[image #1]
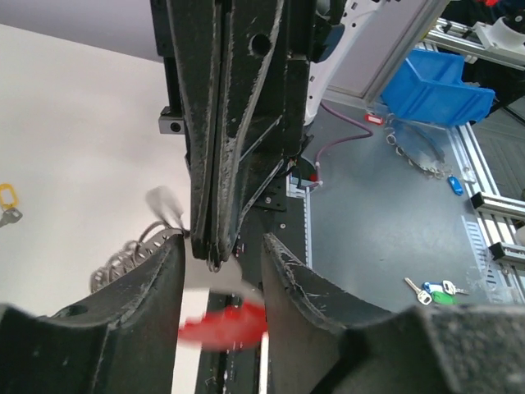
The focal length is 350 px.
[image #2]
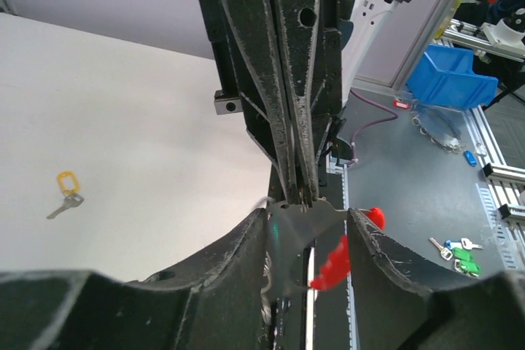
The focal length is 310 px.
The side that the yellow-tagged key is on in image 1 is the left.
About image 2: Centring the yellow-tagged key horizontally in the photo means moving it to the right.
